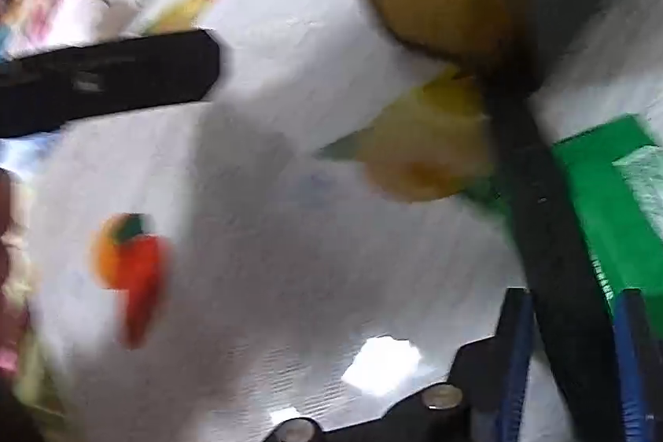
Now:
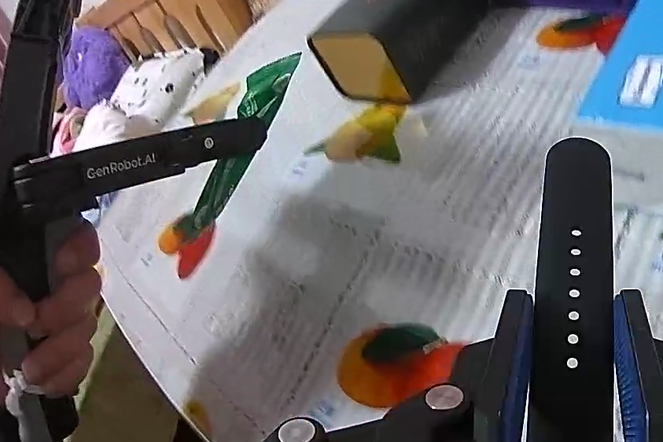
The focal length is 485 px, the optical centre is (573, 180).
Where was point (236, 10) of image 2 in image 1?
out of view
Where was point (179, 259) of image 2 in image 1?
[126, 302]
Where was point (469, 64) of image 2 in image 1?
[636, 25]
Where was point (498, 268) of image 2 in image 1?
out of view
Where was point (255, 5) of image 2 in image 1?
out of view
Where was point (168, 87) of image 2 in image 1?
out of view
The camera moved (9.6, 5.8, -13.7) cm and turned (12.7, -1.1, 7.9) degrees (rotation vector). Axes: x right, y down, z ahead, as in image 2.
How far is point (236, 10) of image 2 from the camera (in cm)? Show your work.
Match in image 1: out of view, so can't triangulate
Depth ≈ 83.6 cm
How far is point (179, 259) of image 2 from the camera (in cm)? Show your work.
Match in image 1: (126, 302)
Lens distortion: too large to triangulate
Depth ≈ 26.9 cm
